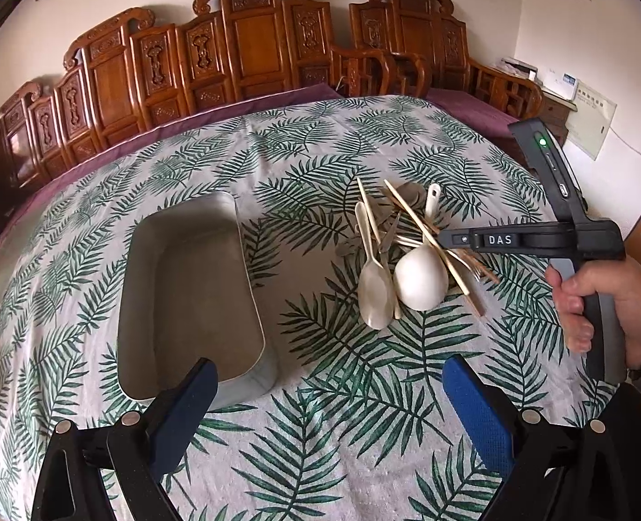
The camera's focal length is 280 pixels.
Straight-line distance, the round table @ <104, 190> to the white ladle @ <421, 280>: 24 inches.
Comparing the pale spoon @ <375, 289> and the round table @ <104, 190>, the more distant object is the round table.
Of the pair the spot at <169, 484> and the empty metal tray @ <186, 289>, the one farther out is the empty metal tray @ <186, 289>.
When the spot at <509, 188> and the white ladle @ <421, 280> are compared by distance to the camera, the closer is the white ladle @ <421, 280>.
